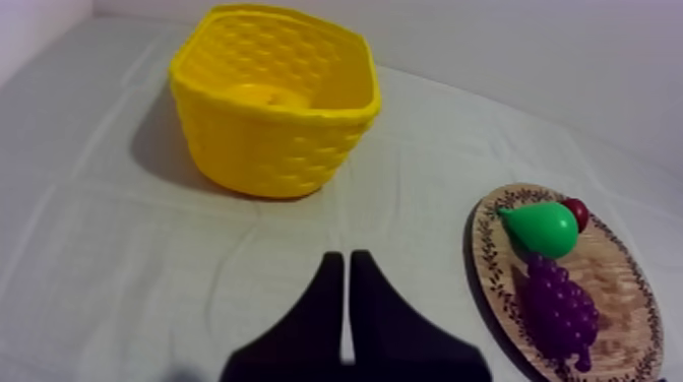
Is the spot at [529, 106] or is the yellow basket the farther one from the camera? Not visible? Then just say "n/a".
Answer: spot at [529, 106]
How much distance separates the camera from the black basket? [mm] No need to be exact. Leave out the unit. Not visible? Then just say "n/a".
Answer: n/a
